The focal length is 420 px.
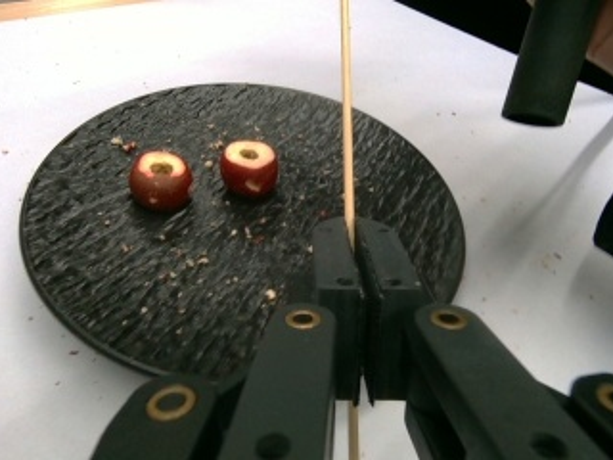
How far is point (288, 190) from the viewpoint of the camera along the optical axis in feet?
0.761

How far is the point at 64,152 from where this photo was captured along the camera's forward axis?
0.206m

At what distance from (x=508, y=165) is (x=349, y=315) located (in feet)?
0.879

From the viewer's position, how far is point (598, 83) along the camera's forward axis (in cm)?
44.2

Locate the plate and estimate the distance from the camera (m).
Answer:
[92,267], 0.168 m

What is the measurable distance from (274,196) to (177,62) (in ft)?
0.588

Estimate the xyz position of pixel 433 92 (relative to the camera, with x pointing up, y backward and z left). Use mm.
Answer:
(120, -364, -112)

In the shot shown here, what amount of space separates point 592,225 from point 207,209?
240 mm

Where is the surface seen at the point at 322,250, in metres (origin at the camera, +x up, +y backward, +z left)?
(-0.004, -0.092, -0.004)

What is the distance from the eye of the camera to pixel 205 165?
0.767 feet

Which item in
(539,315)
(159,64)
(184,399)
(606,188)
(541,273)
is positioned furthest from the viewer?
(159,64)

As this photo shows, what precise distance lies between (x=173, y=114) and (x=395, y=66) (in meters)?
0.233

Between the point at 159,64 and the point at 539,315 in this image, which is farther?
the point at 159,64

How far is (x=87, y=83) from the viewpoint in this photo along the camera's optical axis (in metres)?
0.293

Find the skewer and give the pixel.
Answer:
[345,115]

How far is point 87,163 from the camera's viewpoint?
20.7 cm

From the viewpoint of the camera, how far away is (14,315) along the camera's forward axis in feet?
0.549

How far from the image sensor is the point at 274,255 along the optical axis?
19.7 cm

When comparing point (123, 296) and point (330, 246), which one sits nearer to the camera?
point (330, 246)
